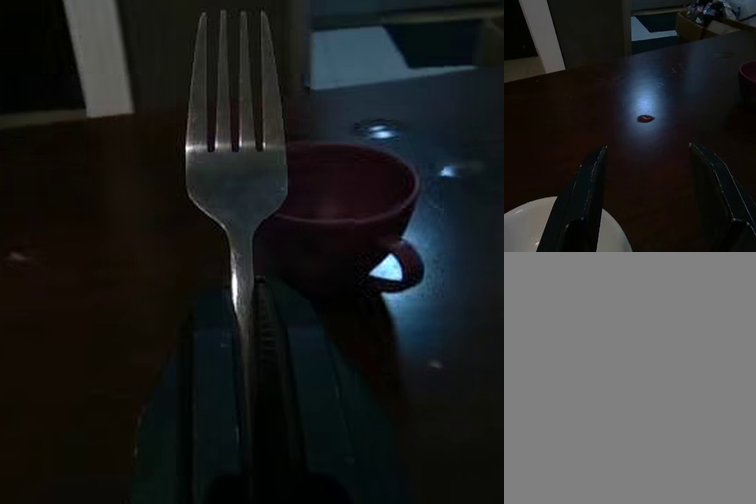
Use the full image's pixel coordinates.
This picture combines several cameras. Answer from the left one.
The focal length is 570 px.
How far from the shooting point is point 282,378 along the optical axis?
79 mm

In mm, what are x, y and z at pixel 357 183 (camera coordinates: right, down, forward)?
(63, -41, 350)

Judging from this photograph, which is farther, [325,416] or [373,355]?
[373,355]

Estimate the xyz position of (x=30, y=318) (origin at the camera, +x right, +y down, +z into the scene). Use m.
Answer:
(-0.133, 0.041, 0.328)

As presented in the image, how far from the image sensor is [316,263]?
298 millimetres

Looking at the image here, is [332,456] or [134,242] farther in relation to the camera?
[134,242]

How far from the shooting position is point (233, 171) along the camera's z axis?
0.402ft

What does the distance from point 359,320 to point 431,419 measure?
0.067 metres

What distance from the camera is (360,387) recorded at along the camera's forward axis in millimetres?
80

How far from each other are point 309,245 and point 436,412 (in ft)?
0.313

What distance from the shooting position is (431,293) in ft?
1.100

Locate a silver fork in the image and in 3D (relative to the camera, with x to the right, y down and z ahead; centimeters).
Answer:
(236, 161), at (-0.4, -2.0, 12.4)

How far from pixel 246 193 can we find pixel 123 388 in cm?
19.4

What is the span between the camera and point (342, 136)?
502mm

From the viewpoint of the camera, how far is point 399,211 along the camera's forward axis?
0.275 meters

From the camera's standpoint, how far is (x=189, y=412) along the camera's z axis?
7.3 cm

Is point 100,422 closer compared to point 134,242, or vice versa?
point 100,422

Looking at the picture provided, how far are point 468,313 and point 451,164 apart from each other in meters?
0.169
